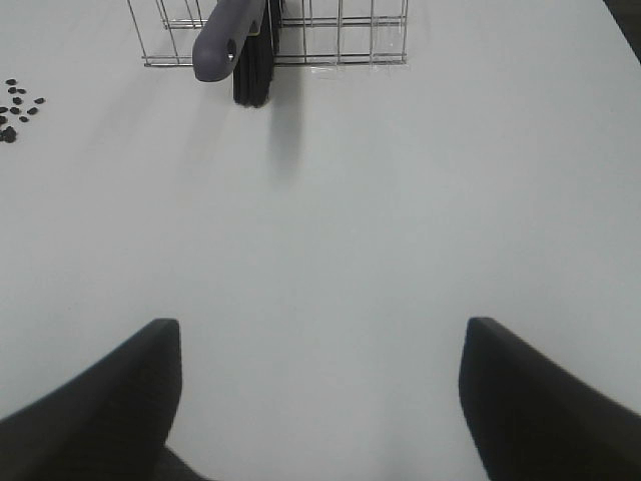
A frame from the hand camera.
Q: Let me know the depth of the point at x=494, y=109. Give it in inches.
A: 20.2 inches
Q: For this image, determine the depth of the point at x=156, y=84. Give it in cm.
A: 54.8 centimetres
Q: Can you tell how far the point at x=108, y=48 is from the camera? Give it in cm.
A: 59.0 centimetres
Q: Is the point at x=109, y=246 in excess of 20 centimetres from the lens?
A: Yep
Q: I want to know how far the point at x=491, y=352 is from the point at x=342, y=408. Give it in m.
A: 0.245 metres
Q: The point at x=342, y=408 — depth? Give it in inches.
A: 12.9 inches
